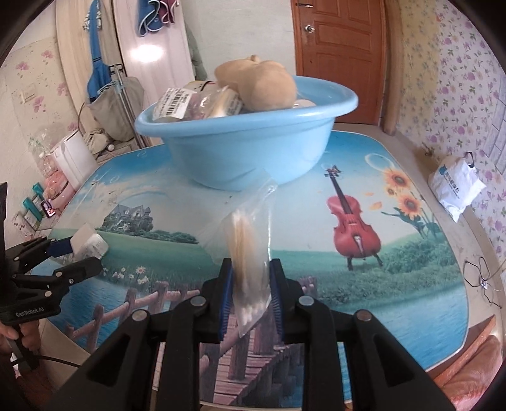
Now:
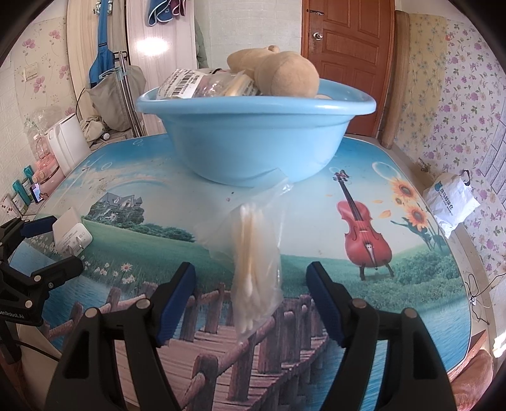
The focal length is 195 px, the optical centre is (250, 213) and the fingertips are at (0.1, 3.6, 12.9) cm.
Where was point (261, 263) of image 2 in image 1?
[252, 263]
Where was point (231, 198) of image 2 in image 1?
[229, 201]
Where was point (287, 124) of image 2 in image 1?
[269, 134]
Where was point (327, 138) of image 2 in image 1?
[313, 139]
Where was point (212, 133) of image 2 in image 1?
[204, 148]
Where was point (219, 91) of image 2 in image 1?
[208, 107]
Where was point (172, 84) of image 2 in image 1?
[165, 104]
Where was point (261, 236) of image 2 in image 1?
[252, 239]
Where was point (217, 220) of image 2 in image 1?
[214, 226]
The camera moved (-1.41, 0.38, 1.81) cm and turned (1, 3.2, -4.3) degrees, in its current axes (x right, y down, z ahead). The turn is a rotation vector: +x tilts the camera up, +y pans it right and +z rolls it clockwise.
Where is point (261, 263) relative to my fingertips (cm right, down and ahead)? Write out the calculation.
In image 1: (252, 263)
Lens distortion: small
With the camera's turn undone = (252, 263) rotated by (-1, -3.2, 4.3) degrees = (237, 266)
Shift in x = 237 − 261 = -24 px
Pixels from centre = 237 − 250 = -13 px
Depth = (focal length × move right − pixels from centre × move ahead) ÷ shift = (195 × (-1.41) − (-13) × 1.81) ÷ (-24) = (-274.95 − (-23.53)) ÷ (-24) = -251.42 ÷ (-24) = 10.5 cm
Right of the camera = (x − centre x) × depth ÷ focal length = (261 − 250) × 10.5 ÷ 195 = 0.6 cm
Down from the camera = (y − centre y) × depth ÷ focal length = (263 − 213) × 10.5 ÷ 195 = 2.7 cm
Offset = (right, down, depth) − fingertips = (0.6, 2.7, 10.5) − (0.1, 3.6, 12.9) = (0.5, -0.9, -2.4) cm
Between the fingers? maybe
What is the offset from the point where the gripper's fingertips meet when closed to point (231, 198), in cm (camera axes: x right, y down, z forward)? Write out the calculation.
In image 1: (229, 201)
Lens distortion: small
With the camera's turn undone = (229, 201) rotated by (-1, -3.2, 4.3) degrees = (219, 202)
Shift in x = 219 − 231 = -12 px
Pixels from centre = 219 − 250 = -31 px
Depth = (focal length × move right − pixels from centre × move ahead) ÷ shift = (195 × (-1.41) − (-31) × 1.81) ÷ (-12) = (-274.95 − (-56.11)) ÷ (-12) = -218.84 ÷ (-12) = 18.2 cm
Right of the camera = (x − centre x) × depth ÷ focal length = (231 − 250) × 18.2 ÷ 195 = -1.8 cm
Down from the camera = (y − centre y) × depth ÷ focal length = (198 − 213) × 18.2 ÷ 195 = -1.4 cm
Offset = (right, down, depth) − fingertips = (-1.8, -1.4, 18.2) − (0.1, 3.6, 12.9) = (-1.9, -5.0, 5.3) cm
Between the fingers? no
